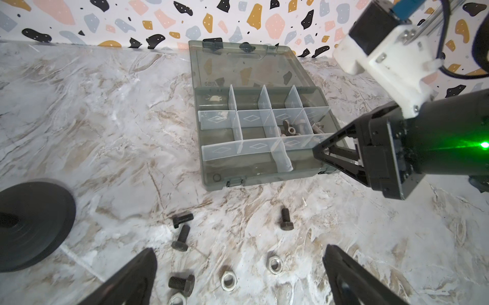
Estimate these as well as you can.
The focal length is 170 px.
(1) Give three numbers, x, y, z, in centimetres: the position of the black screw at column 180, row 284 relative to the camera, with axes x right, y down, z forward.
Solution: (-8.4, 16.5, 24.0)
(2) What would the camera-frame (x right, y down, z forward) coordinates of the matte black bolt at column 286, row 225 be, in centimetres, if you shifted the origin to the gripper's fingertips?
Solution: (7.5, 5.5, 19.5)
